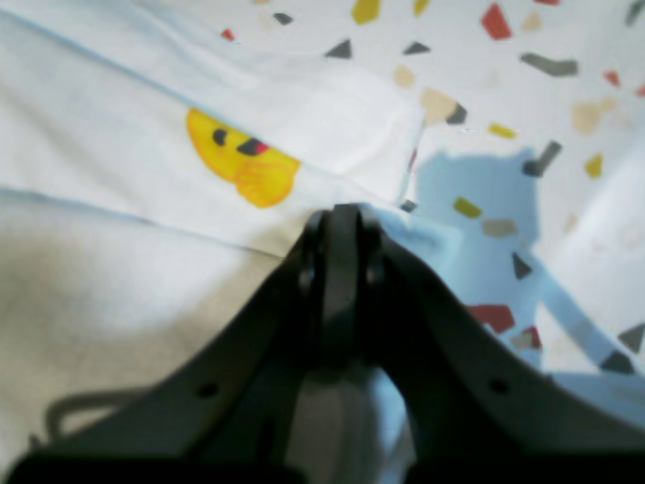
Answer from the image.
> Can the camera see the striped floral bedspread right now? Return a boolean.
false
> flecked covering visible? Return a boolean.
true
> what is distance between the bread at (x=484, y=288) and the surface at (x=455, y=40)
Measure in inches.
not visible
